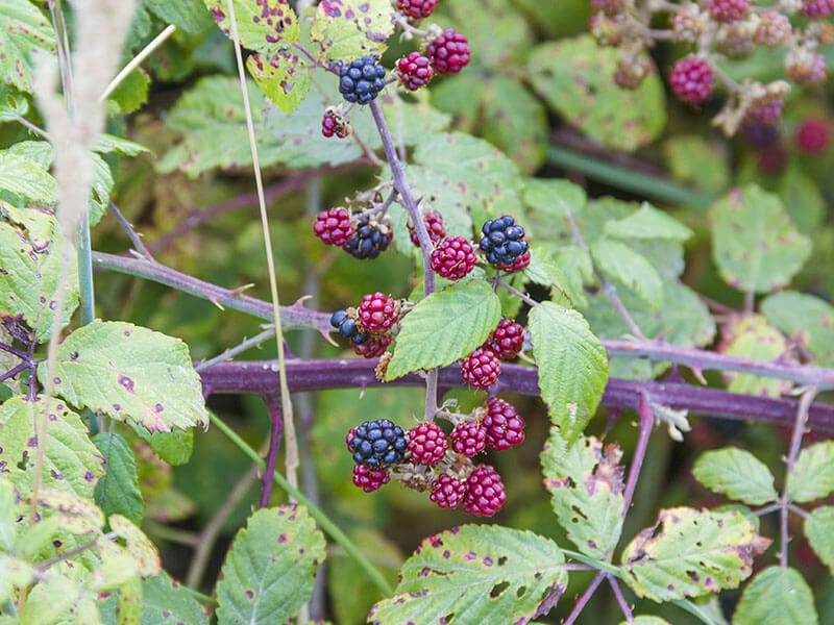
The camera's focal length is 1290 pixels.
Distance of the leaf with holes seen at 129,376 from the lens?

Approximately 14.5 in

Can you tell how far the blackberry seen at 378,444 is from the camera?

Approximately 14.4 in

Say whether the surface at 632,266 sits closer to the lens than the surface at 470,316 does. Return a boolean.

False

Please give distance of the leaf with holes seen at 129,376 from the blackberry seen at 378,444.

Approximately 2.9 in

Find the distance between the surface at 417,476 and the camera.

Approximately 14.7 in

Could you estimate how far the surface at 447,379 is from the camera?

Approximately 16.6 in

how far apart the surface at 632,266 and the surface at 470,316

Approximately 5.1 in

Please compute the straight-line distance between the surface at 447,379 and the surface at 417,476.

Approximately 2.2 in

